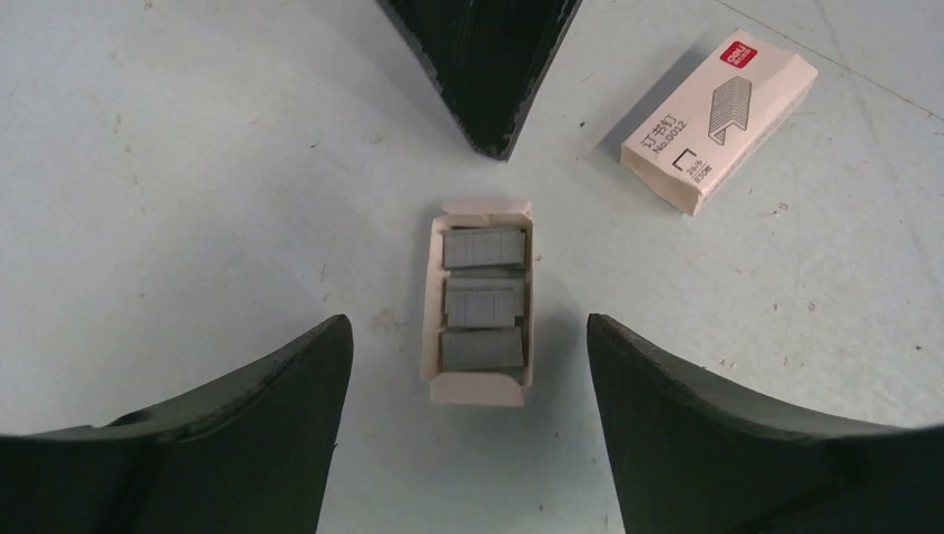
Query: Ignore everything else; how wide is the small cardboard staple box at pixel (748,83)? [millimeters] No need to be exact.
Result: 31 millimeters
